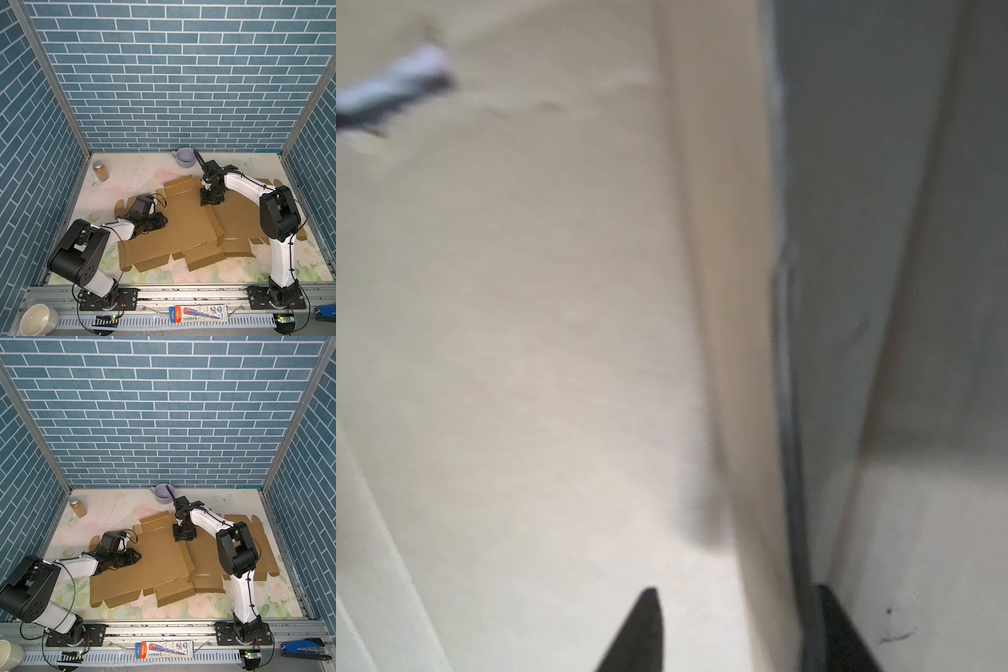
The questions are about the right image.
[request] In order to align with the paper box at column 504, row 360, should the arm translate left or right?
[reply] left
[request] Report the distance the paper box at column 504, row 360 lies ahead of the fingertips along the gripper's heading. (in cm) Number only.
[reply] 5.4
